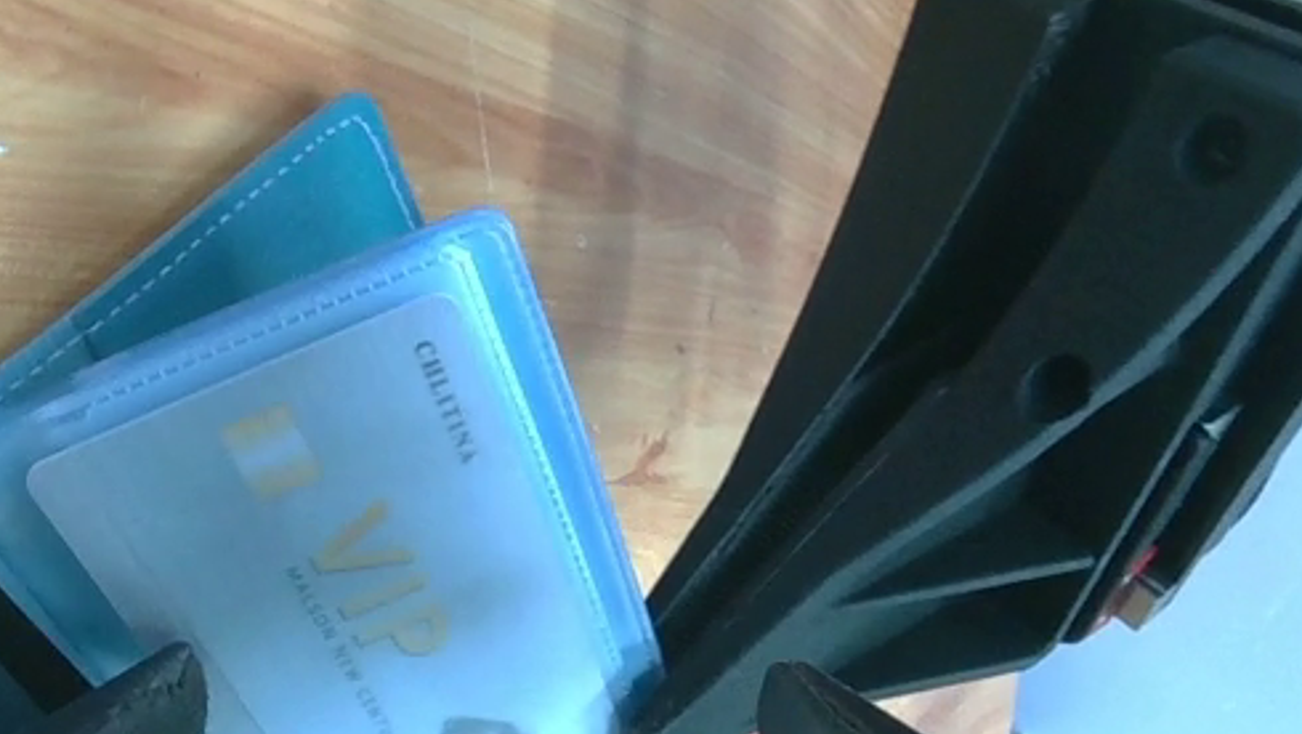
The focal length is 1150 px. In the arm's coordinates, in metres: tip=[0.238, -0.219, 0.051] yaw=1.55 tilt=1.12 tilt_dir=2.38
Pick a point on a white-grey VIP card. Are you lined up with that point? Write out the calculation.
White-grey VIP card: at (312, 527)
Spot straight below the gripper: (414, 668)
Gap right in the picture ≈ -0.014 m
Gap up in the picture ≈ 0.021 m
Picture right, in the arm's axes = (cos(yaw), sin(yaw)) = (cos(1.55), sin(1.55)) = (0.021, 1.000)
Picture up, in the arm's axes = (-sin(yaw), cos(yaw)) = (-1.000, 0.021)
Move = gap right * picture right + gap up * picture up = -0.014 * (0.021, 1.000) + 0.021 * (-1.000, 0.021) = (-0.021, -0.014) m
Goal = tip + move = (0.238, -0.219) + (-0.021, -0.014) = (0.217, -0.233) m
Distance to move = sqrt((-0.021)^2 + (-0.014)^2) = 0.025 m
Lined up (within 0.02 m)? 0.025 >= 0.02, so no
